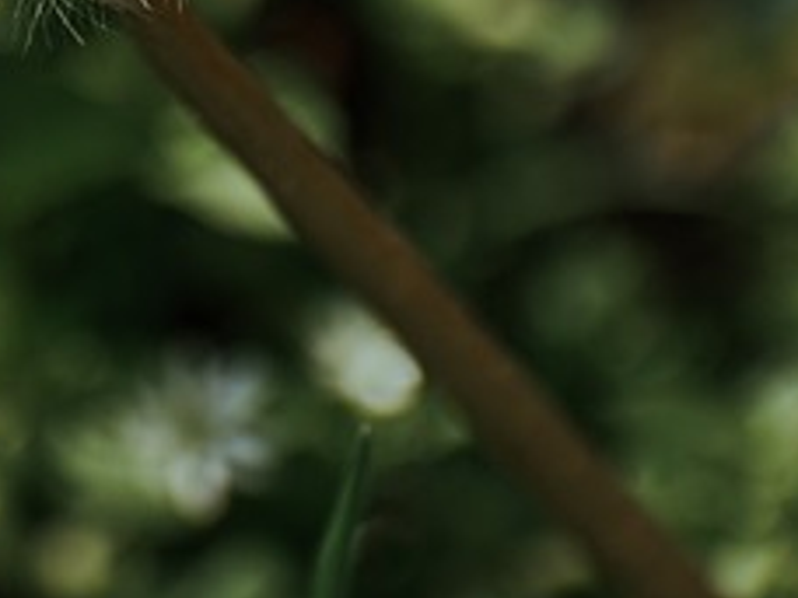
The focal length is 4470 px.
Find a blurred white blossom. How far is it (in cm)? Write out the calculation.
Position in the image: (183, 438)
Edges: (82, 477), (267, 400)
Size in the image = √((267 − 82)² + (477 − 400)²) = 200 px
Real size ≈ 1.5 cm
Distance = focal length × real size / size in the image = 4470 × 1.5 / 200 = 33.5 cm
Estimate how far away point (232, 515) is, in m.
0.339
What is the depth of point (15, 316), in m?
0.333
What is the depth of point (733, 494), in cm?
31.9
